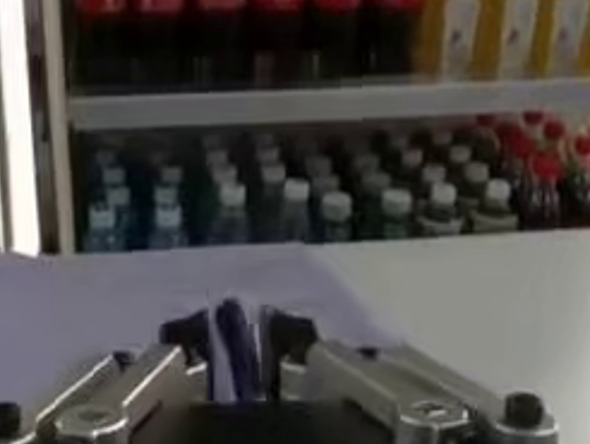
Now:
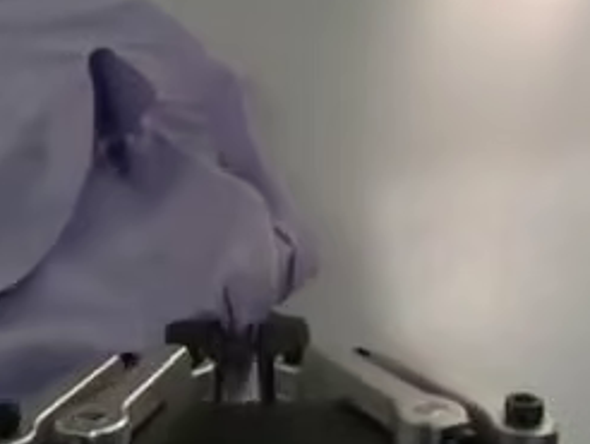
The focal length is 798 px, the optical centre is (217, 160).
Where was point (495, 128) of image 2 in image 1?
out of view
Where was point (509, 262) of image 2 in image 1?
out of view
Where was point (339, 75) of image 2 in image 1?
out of view
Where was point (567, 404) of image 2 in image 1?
out of view
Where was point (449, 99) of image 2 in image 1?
out of view
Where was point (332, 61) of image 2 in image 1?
out of view
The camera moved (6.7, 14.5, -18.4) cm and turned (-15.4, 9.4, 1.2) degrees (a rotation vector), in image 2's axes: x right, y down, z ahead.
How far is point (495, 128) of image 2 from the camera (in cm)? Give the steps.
In image 1: out of view, so can't triangulate
Depth by eye ≈ 38.3 cm
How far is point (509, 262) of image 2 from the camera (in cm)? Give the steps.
In image 1: out of view, so can't triangulate
Depth by eye ≈ 30.8 cm
